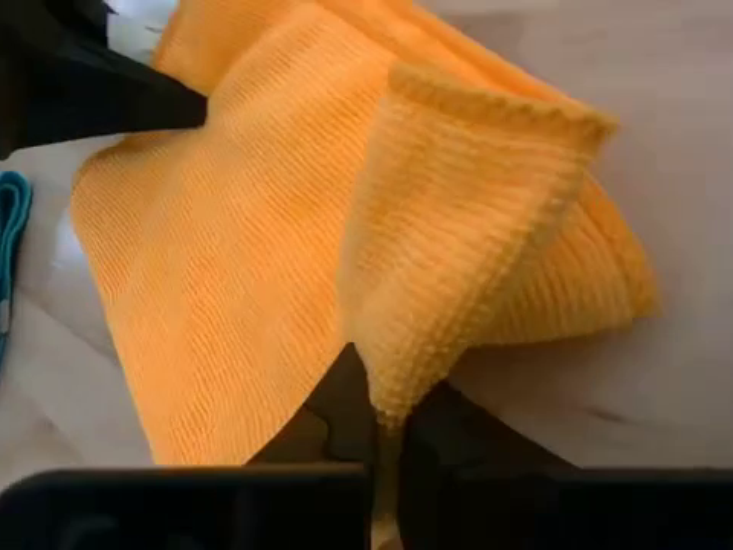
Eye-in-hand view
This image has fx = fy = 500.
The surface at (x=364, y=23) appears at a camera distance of 0.143 m.
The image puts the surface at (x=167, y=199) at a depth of 0.190 m.
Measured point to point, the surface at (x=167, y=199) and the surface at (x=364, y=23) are 0.100 m apart.
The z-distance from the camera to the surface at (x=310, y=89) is 0.150 m.
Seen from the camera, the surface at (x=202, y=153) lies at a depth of 0.185 m.
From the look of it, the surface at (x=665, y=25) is 0.105 m from the camera.
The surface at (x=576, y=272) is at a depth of 0.092 m.
